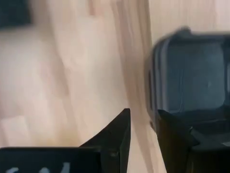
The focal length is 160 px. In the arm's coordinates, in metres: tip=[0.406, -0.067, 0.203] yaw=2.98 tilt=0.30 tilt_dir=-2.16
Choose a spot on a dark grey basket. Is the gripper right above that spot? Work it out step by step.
Dark grey basket: at (203, 72)
Spot straight below the gripper: (122, 87)
Offset right in the image ≈ 0.154 m
Offset up in the image ≈ 0.032 m
Image right, in the arm's axes = (cos(yaw), sin(yaw)) = (cos(2.98), sin(2.98)) = (-0.987, 0.161)
Image up, in the arm's axes = (-sin(yaw), cos(yaw)) = (-0.161, -0.987)
Move = offset right × image right + offset up × image up = 0.154 × (-0.987, 0.161) + 0.032 × (-0.161, -0.987) = (-0.157, -0.007) m
Target = tip + move = (0.406, -0.067) + (-0.157, -0.007) = (0.249, -0.074) m
Length of the move = √((-0.157)² + (-0.007)²) = 0.157 m
Lined up (within 0.02 m)? 0.157 ≥ 0.02, so no
